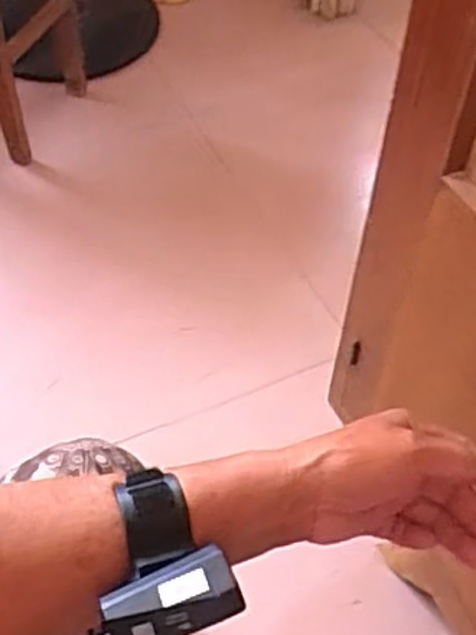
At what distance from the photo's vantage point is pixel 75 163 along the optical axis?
1.391 m

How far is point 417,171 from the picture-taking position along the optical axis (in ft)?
2.099

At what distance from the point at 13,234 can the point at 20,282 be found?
11.5 centimetres

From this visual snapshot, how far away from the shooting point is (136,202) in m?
1.383

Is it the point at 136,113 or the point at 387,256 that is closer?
the point at 387,256

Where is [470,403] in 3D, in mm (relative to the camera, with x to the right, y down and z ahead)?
(187, 69, 671)

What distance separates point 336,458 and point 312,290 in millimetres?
773

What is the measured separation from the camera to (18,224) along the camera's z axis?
4.341ft

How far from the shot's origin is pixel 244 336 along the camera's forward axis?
1.182m

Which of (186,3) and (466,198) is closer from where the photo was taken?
(466,198)

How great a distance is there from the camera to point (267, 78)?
171.6 cm

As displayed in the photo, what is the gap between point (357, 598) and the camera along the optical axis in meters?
0.930

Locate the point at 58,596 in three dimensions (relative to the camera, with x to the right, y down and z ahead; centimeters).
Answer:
(-9.3, 14.4, 42.0)

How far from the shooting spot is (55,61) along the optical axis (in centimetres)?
142.7

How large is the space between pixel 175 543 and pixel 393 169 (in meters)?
0.372

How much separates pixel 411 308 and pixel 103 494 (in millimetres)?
377

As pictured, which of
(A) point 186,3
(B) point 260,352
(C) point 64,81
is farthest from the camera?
(A) point 186,3

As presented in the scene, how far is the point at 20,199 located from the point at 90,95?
28.0cm

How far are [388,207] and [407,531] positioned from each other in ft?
0.990

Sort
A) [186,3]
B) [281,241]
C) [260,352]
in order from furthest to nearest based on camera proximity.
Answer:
[186,3] → [281,241] → [260,352]

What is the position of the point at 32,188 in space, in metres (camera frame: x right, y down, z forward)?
(-0.348, -0.219, 1.356)

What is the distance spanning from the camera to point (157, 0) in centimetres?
174.2

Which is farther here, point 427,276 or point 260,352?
point 260,352
